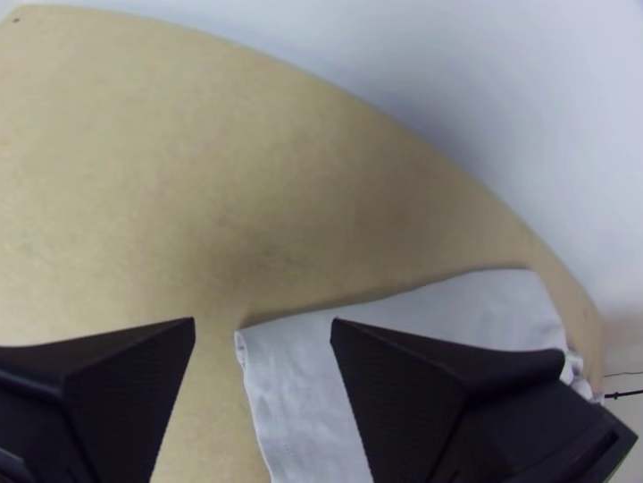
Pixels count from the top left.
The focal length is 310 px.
Query: the point at (x=262, y=100) vs the point at (x=513, y=335), which is further away
Result: The point at (x=513, y=335).
Query: How far does the point at (x=329, y=88) lie from the point of view of this shot? Measure in centimeters.
Result: 21.5 centimeters.
Query: farther from camera: the point at (x=257, y=63) or the point at (x=444, y=207)?
Result: The point at (x=444, y=207).
Query: Checking: how far is the point at (x=444, y=207) from the point at (x=154, y=94)? Measure in centimeters.
Result: 22.6 centimeters.
Query: Tell me how far into the scene the point at (x=246, y=388) sits, measured from the camera. Measure in centimeters.
Result: 13.7 centimeters.
